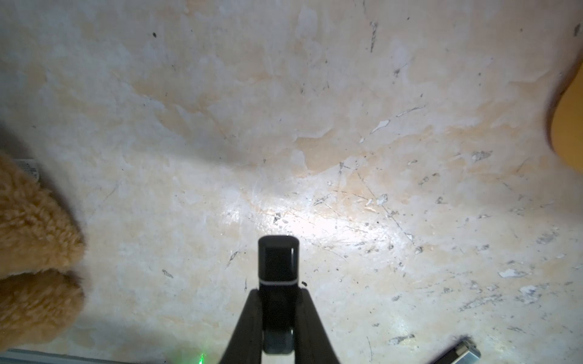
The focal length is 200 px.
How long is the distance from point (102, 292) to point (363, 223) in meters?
0.253

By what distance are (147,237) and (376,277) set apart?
8.18 inches

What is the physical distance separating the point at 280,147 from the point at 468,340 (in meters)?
0.262

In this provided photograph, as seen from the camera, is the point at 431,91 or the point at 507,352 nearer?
the point at 431,91

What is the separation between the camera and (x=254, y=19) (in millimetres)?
134

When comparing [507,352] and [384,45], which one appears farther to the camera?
[507,352]

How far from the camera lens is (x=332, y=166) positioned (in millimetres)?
159

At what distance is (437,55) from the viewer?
13.8 cm

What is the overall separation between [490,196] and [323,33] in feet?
0.577

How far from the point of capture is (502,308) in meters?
0.193

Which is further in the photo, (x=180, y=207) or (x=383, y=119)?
(x=180, y=207)

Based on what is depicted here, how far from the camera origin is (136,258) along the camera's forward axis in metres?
0.185

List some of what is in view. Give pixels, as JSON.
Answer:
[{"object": "shaggy brown plush toy", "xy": [32, 237]}, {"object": "thin white band", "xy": [279, 283]}]

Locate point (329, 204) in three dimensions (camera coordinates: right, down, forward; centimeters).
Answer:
(3.6, 1.7, 16.8)

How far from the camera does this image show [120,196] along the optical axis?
16.9cm

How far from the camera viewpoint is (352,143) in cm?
15.5

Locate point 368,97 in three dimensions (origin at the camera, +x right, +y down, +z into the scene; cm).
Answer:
(5.9, -5.7, 14.6)

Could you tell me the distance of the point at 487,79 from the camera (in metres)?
0.141
